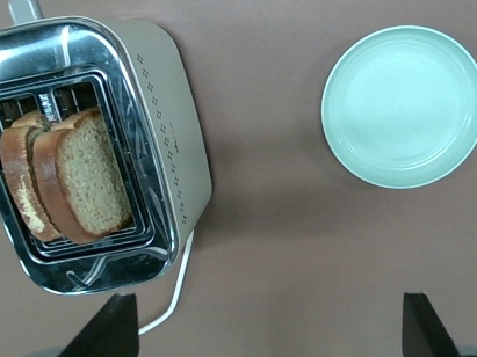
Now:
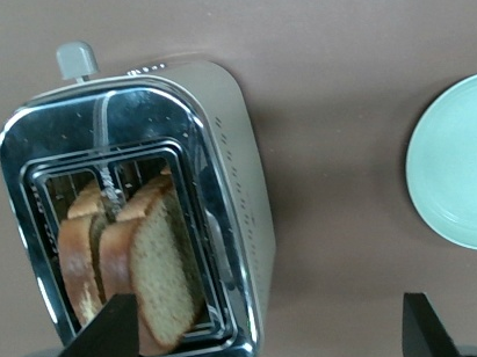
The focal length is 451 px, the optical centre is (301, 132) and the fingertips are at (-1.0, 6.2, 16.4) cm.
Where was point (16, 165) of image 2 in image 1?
out of view
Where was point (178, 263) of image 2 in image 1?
[106, 174]
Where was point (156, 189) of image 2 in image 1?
[87, 112]
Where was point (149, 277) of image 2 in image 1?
[76, 175]
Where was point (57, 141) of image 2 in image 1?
[4, 69]
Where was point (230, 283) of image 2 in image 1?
[148, 190]
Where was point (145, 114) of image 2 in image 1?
[74, 45]
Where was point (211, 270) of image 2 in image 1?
[133, 179]
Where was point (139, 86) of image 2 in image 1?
[69, 23]
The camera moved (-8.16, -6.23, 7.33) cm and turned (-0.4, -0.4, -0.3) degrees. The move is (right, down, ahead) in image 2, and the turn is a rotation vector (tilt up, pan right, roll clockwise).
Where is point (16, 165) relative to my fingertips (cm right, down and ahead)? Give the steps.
Match in image 1: out of view, so can't triangulate
Depth ≈ 30.3 cm
Right of the camera ≈ -19.3 cm
Down from the camera ≈ 2.2 cm
Offset = (right, down, depth) - fingertips = (-19.3, 2.2, 30.3) - (-1.0, 6.2, 16.4) = (-18.3, -4.0, 13.9) cm
Is that point where the fingertips would close? no
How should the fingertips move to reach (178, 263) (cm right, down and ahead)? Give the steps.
Match in image 1: (106, 174)
Lens distortion: small
Corrected for the turn = (106, 174) rotated by (0.4, 0.4, 0.3) degrees = (110, 170)
Disparity in y = 170 - 263 = -93 px
Pixels from centre = 170 - 132 = 38 px
Depth = (focal length · move down - pixels from centre · move ahead) / disparity = (451 · (-6.23) - 38 · 7.33) / (-93) = (-2809.73 - 278.54) / (-93) = -3088.27 / (-93) = 33.2 cm
Right of the camera = (x - centre x) · depth / focal length = (178 - 301) · 33.2 / 451 = -9.1 cm
Down from the camera = (y - centre y) · depth / focal length = (263 - 132) · 33.2 / 451 = 9.6 cm
Offset = (right, down, depth) - fingertips = (-9.1, 9.6, 33.2) - (-1.0, 6.2, 16.4) = (-8.1, 3.4, 16.8) cm
Is that point where the fingertips would close? no
